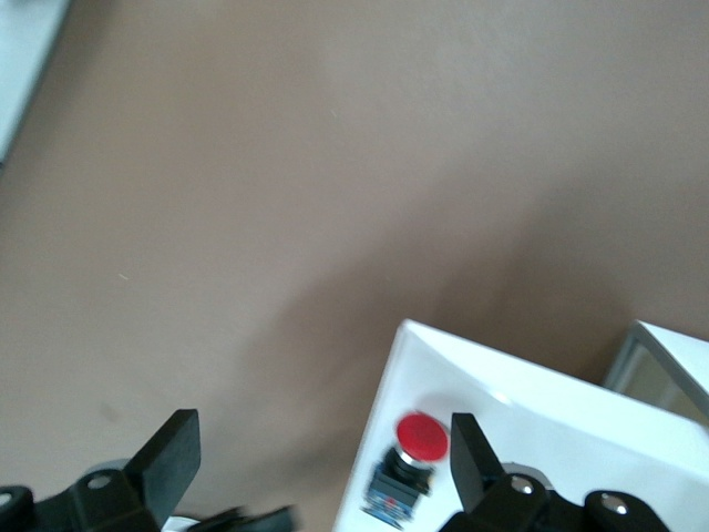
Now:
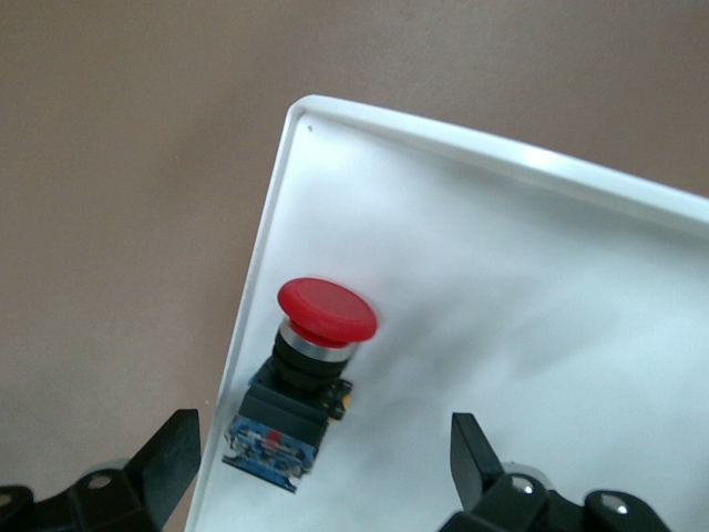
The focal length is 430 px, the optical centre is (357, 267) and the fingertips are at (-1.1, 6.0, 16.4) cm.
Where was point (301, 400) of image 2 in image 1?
[405, 484]
